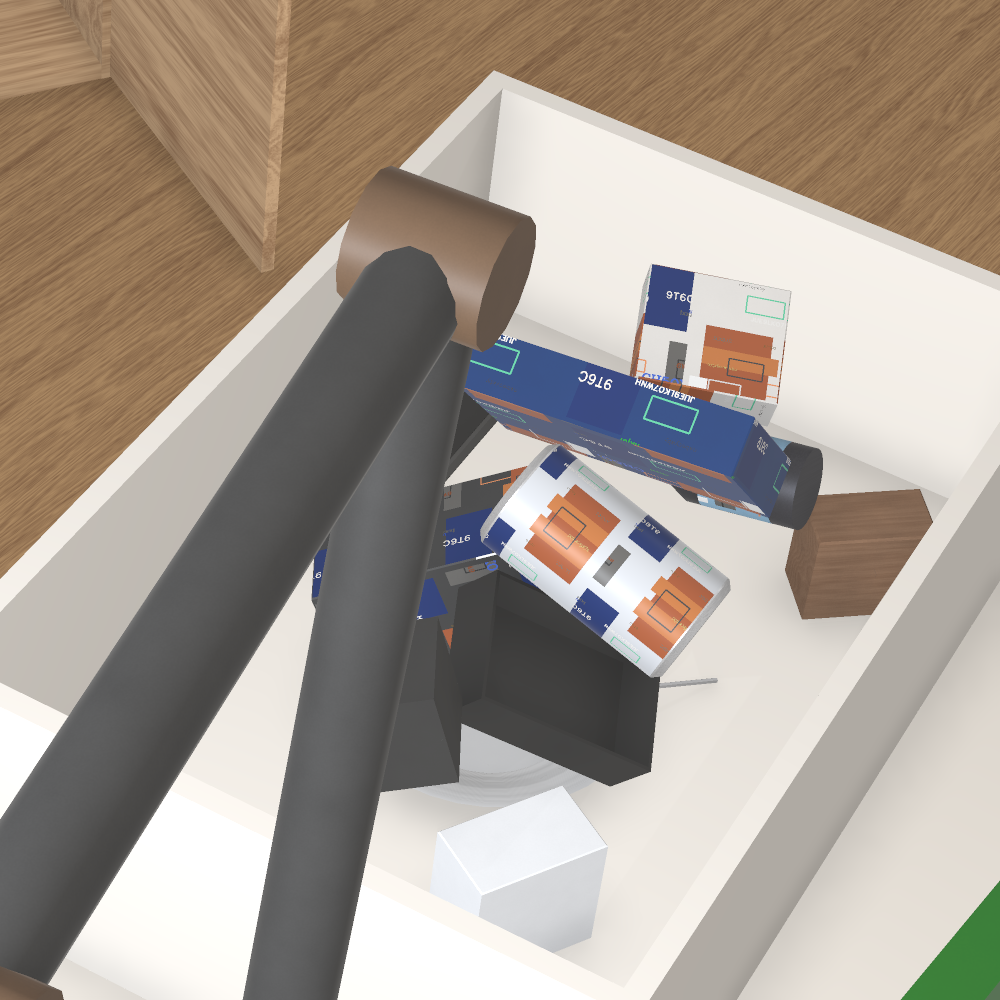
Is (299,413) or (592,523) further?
(592,523)

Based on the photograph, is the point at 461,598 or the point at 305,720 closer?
the point at 305,720

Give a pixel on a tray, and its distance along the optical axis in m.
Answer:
[550, 682], 1.782 m

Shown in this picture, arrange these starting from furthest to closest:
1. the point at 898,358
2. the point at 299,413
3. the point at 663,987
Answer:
the point at 898,358 > the point at 663,987 > the point at 299,413

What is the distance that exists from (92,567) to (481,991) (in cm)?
33.8

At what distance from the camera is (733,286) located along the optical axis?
190.0cm

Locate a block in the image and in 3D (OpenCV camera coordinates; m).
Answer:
(854, 550), at (0.205, 0.029, 1.907)

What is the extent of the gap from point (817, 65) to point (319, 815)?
7.717 ft

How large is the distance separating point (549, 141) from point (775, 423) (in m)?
0.228

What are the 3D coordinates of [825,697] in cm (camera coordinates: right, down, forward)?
(16.5, 10.0, 166.8)

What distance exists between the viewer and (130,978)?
169.6 cm

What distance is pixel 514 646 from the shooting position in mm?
1773

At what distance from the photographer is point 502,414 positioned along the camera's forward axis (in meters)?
1.885

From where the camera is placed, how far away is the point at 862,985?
5.754 feet

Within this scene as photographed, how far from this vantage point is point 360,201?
3.973 ft

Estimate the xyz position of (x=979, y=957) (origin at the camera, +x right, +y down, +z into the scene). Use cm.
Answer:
(14.8, 14.1, 101.5)

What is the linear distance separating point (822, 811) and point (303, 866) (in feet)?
1.499

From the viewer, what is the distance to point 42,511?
2971 millimetres

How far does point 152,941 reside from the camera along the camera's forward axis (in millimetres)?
1666
